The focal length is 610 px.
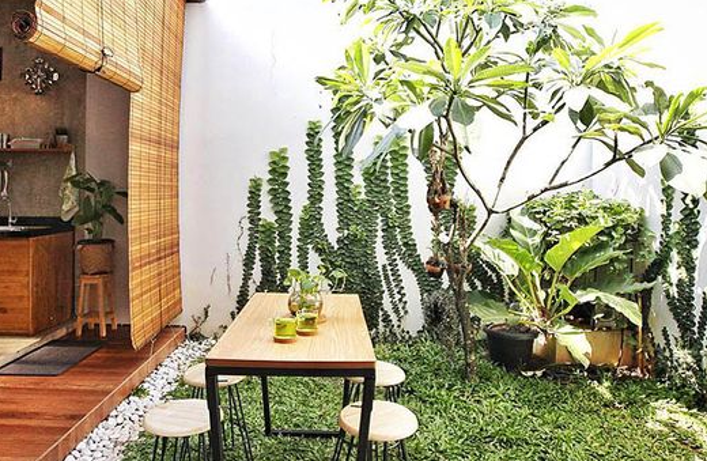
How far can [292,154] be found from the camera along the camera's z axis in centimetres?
533

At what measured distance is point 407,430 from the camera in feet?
7.36

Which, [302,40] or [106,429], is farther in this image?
[302,40]

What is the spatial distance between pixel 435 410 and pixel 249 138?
2.86 m

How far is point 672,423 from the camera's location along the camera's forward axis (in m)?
3.67

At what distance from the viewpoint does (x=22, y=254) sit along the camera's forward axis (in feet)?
15.2

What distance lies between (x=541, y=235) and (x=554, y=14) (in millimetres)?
1681

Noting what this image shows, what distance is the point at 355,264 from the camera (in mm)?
5313

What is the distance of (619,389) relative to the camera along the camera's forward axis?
13.7ft

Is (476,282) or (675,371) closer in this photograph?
(675,371)

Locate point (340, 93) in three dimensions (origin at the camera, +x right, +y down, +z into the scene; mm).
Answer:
(-78, -810, 3561)

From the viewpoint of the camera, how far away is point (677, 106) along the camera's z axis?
3.26 m

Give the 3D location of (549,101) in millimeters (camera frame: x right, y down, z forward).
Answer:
(1145, -758, 3613)

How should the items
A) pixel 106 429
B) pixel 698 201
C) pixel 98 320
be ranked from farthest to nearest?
pixel 98 320, pixel 698 201, pixel 106 429

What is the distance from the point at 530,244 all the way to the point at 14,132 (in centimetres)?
462

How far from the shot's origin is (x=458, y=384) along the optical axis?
4.05 metres

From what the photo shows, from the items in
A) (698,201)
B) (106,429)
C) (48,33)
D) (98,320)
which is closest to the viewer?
(48,33)

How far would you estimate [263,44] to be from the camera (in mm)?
5277

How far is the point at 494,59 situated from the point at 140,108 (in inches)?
92.9

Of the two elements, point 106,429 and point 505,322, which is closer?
point 106,429

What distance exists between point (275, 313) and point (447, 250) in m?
1.61

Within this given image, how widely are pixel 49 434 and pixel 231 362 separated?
1.53 metres

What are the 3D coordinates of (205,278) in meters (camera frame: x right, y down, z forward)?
(-1.31, 0.42, 5.33)
